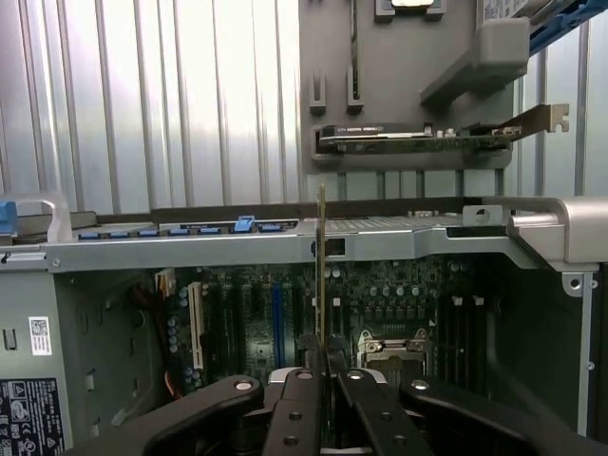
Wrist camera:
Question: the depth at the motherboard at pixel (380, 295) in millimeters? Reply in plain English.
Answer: Roughly 374 mm from the viewpoint.

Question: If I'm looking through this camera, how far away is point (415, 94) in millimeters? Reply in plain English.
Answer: Maybe 363 mm.

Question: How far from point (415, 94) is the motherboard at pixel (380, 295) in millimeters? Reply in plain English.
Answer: roughly 201 mm

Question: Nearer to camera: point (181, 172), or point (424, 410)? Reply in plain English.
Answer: It's point (424, 410).

